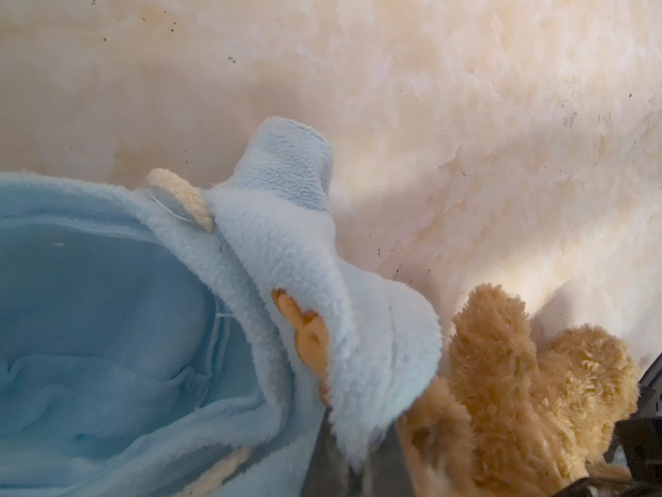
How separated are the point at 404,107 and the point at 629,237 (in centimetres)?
33.9

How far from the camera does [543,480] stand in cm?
15.1

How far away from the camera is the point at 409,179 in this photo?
8.81 inches

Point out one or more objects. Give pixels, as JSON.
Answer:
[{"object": "bear", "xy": [522, 389]}, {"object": "cream cord", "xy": [185, 197]}, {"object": "hoodie", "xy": [47, 344]}]

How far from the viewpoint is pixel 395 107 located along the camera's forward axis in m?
0.213

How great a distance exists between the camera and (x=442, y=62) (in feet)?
0.745

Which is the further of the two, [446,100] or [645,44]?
[645,44]

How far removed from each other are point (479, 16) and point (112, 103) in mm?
236

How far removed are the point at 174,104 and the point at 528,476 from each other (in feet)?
0.663

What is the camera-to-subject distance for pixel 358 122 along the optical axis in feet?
0.661

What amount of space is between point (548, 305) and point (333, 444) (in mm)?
300

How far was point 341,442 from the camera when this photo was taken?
0.075 metres

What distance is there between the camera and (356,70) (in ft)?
0.645

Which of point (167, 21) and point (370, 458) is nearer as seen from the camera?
point (370, 458)

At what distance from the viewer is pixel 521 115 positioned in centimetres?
27.4

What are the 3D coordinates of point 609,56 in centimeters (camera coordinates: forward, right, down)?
(33.8, 28.3, -18.1)

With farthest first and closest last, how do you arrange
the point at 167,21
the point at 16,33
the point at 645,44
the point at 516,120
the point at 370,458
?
the point at 645,44, the point at 516,120, the point at 167,21, the point at 16,33, the point at 370,458

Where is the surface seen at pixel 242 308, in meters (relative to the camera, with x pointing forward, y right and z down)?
(0.101, -0.023, 0.014)
